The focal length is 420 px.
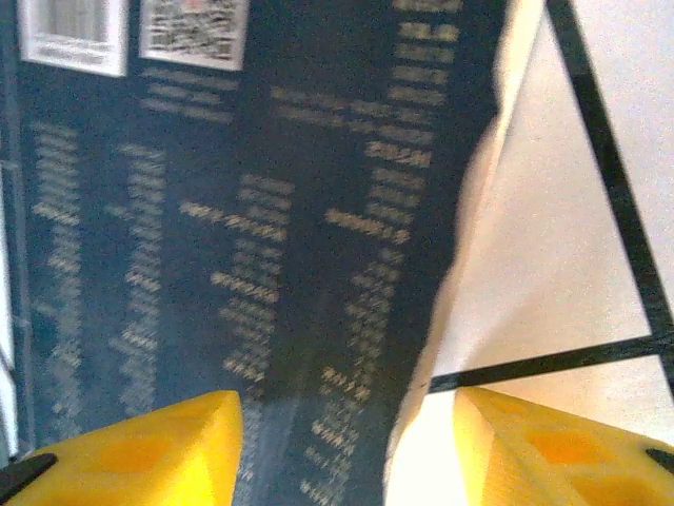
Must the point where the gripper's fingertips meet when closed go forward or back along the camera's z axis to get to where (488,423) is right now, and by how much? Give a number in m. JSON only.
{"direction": "back", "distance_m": 0.020}

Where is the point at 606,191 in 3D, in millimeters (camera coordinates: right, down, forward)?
(49, -12, 74)

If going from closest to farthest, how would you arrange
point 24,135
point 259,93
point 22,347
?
point 259,93, point 24,135, point 22,347

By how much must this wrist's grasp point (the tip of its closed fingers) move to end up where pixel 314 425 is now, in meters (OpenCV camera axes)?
(-0.008, 0.008, 0.012)

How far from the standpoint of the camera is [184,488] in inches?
2.48

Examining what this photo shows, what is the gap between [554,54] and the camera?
0.072m

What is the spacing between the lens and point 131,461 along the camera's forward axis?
2.50 inches

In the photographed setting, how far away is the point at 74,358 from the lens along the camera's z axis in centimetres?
13.4

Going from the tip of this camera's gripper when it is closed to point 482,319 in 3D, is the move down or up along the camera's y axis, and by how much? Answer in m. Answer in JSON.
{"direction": "up", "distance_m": 0.021}

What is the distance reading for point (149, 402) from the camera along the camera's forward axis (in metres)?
0.124

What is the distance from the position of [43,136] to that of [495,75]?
0.120 meters

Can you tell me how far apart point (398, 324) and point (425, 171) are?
1.30 inches

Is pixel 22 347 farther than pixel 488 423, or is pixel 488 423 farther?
pixel 22 347

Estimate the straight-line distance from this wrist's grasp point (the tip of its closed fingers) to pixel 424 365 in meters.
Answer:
0.020

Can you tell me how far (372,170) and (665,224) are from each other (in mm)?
53

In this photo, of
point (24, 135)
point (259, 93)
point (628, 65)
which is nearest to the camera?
point (628, 65)

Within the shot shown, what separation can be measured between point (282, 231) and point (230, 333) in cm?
3.2

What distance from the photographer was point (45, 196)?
12.2 cm

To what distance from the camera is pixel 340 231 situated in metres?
0.090

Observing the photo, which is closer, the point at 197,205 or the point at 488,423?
the point at 488,423

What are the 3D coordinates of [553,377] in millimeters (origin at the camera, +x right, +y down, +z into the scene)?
(45, 25, 85)

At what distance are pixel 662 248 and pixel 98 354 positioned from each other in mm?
147

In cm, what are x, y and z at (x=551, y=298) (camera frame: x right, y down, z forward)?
(4.2, 0.8, 8.2)

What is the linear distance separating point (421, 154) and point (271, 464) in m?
0.090

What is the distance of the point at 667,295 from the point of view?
0.245 feet

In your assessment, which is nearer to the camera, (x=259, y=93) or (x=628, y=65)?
(x=628, y=65)

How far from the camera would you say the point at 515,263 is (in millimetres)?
83
